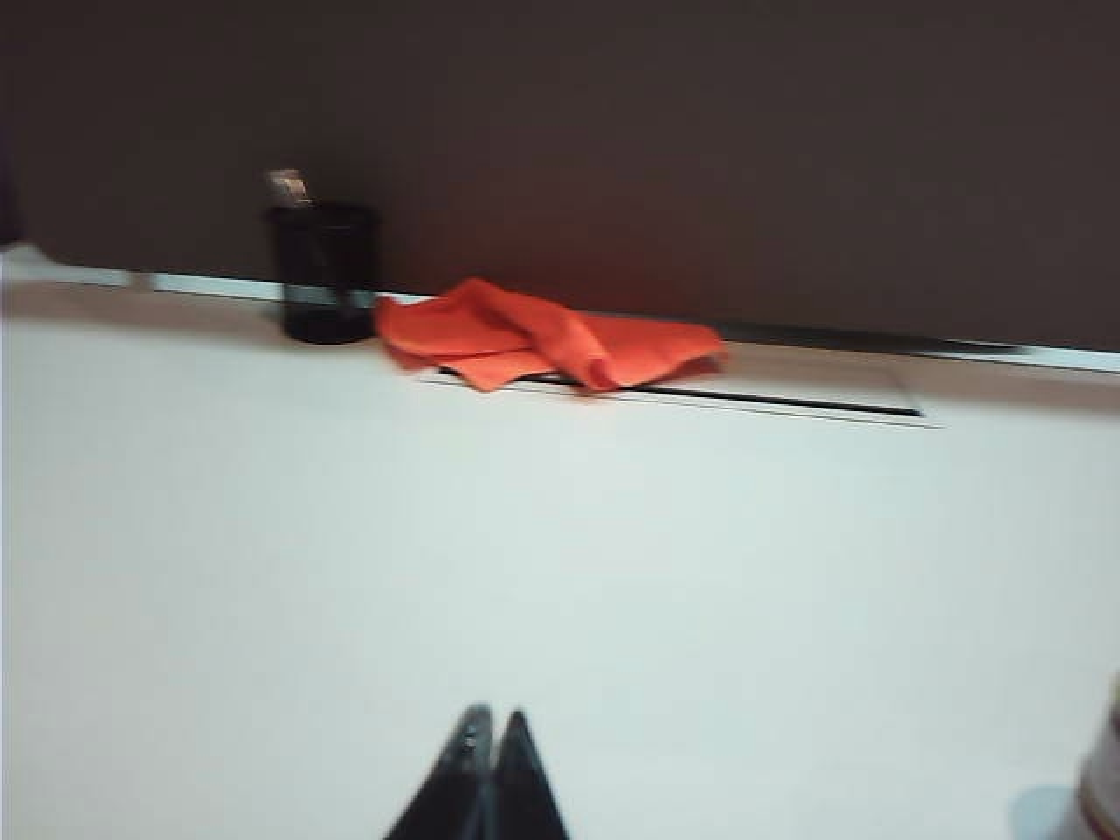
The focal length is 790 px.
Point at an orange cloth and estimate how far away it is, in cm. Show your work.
Location: (492, 333)
Edge pixels: (375, 311), (669, 374)
Size in the image = sqrt((669 - 375)**2 + (374 - 311)**2) = 301 px
Actual size ~ 25.8 cm
Depth = focal length * actual size / size in the image = 790 * 25.8 / 301 = 67.7 cm
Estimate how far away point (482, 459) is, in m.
0.502
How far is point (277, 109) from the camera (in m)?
0.660
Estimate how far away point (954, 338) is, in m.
0.702
